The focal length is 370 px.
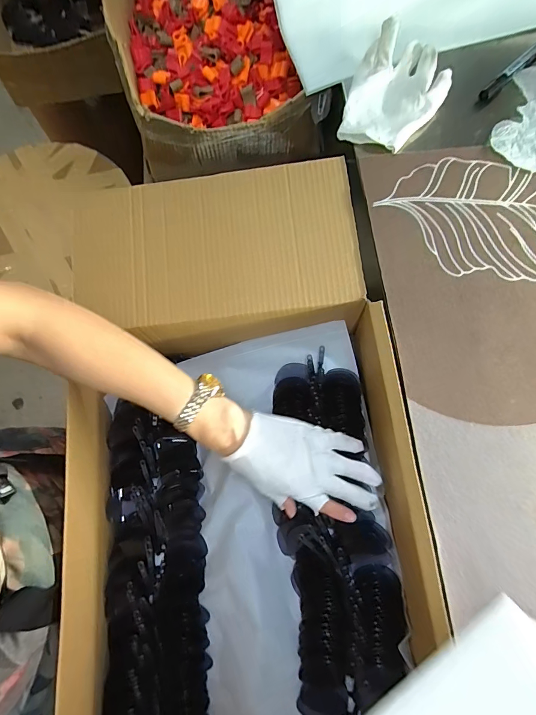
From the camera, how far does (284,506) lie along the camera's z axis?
408mm

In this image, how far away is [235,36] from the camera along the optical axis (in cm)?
59.3

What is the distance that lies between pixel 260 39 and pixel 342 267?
448 millimetres

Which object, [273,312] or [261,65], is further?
[261,65]

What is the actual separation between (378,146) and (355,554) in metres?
0.47

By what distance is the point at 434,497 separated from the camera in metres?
0.34

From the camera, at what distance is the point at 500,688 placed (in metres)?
0.24

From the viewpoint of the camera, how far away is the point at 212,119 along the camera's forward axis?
0.56 m

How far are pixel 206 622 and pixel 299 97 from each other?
64.4 cm

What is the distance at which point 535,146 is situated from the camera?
1.483 ft

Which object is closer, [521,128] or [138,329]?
[138,329]

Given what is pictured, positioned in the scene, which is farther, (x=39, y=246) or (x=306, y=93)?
(x=39, y=246)

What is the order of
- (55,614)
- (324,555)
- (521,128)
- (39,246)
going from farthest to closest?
(39,246) → (521,128) → (324,555) → (55,614)

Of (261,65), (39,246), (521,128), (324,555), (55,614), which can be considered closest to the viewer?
(55,614)

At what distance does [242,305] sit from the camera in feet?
1.32

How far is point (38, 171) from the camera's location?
0.91 metres

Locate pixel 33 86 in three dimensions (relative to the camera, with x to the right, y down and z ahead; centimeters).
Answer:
(-52.1, -60.1, 82.7)

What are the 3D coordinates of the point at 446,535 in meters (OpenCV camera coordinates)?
(0.157, 0.156, 0.328)

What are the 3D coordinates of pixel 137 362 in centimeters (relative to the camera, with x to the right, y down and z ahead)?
(-12.0, 0.5, 34.5)

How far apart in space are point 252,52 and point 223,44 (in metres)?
0.06

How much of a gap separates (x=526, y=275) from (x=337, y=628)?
0.42 meters

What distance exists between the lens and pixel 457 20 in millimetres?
531

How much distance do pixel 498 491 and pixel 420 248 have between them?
0.26 metres
